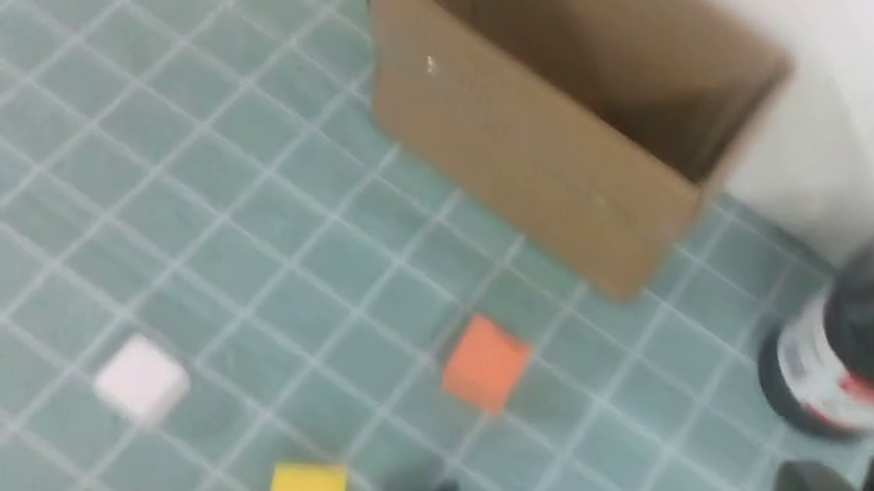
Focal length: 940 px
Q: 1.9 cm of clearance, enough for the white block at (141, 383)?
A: Nope.
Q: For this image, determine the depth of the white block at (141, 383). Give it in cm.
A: 49.5 cm.
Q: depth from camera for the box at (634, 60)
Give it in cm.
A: 54.7 cm.
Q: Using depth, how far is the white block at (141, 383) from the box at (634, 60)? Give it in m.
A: 0.329 m.
